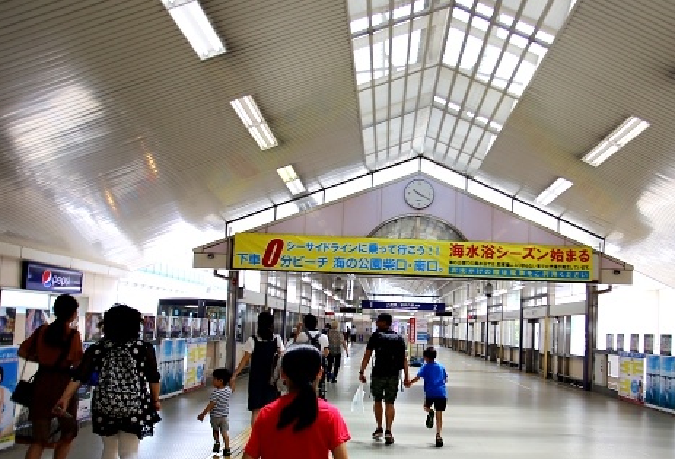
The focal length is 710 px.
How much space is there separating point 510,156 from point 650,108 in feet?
18.0

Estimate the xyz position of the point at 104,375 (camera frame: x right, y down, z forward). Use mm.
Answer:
(-1553, 996, 4924)

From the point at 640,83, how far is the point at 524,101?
9.77 feet

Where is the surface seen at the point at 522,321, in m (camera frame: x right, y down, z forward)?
(7.01, 3.47, 25.97)

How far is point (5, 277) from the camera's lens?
1388 cm

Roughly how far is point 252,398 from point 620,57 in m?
5.75

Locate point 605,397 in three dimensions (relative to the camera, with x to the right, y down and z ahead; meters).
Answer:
(6.07, 3.78, 15.23)

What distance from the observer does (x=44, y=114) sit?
8475 mm

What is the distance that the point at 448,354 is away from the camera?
41.2 m

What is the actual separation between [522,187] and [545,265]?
1997 mm

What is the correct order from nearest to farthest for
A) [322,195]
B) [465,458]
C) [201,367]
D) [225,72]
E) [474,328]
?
[465,458]
[225,72]
[201,367]
[322,195]
[474,328]

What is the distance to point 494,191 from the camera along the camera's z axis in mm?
18050

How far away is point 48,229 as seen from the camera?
44.1 ft

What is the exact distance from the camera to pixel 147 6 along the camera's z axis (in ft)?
22.8

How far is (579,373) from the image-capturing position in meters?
18.2

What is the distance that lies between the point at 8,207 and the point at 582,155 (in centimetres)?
937

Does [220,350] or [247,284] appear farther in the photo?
[247,284]

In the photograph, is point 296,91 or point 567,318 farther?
point 567,318

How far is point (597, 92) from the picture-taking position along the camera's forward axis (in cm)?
955

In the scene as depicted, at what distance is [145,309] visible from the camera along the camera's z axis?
21.7 meters

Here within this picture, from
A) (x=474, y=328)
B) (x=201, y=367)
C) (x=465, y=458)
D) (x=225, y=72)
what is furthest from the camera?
(x=474, y=328)

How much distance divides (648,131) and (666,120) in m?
0.69

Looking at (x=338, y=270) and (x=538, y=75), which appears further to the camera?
(x=338, y=270)
